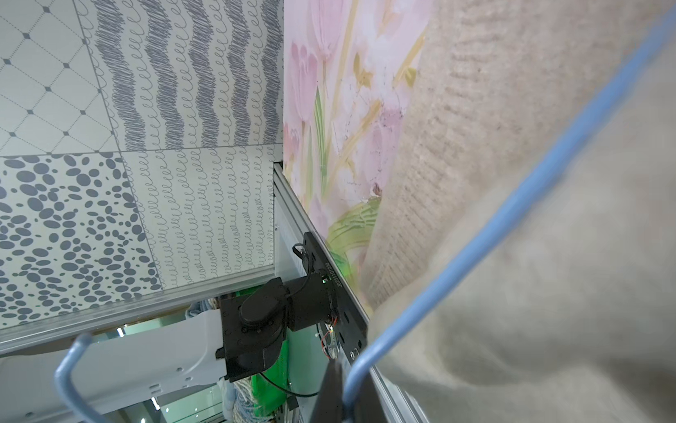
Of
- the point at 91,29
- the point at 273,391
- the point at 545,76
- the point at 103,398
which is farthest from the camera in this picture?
the point at 273,391

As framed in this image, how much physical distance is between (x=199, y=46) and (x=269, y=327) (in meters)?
0.409

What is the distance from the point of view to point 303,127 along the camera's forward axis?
0.416 m

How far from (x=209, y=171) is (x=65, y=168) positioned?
20.5 centimetres

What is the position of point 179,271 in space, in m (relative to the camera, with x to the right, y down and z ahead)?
(-0.364, 0.130, 0.640)

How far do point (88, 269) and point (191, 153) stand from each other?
0.299m

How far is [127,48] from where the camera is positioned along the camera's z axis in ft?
1.331

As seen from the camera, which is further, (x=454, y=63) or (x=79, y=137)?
(x=79, y=137)

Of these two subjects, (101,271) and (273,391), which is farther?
(273,391)

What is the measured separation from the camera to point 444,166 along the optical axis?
16.5 cm

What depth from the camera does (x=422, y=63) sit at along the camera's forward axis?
0.176 m

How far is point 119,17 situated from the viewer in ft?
1.268

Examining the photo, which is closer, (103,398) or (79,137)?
(103,398)

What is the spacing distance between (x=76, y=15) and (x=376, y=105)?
420 millimetres

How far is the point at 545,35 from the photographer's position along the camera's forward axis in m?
0.109

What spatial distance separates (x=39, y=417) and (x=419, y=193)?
351 millimetres

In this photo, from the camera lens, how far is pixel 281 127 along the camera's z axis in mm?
568

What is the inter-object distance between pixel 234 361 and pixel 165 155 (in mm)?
369

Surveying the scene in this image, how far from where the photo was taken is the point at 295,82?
0.419 meters

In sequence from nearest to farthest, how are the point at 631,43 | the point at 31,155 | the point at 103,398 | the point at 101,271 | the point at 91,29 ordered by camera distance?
1. the point at 631,43
2. the point at 103,398
3. the point at 91,29
4. the point at 31,155
5. the point at 101,271

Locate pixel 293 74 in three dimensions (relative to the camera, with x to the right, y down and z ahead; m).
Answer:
(-0.067, -0.193, 0.423)

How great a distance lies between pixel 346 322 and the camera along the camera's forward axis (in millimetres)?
349

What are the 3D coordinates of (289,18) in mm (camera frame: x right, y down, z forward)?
(-70, -258, 404)
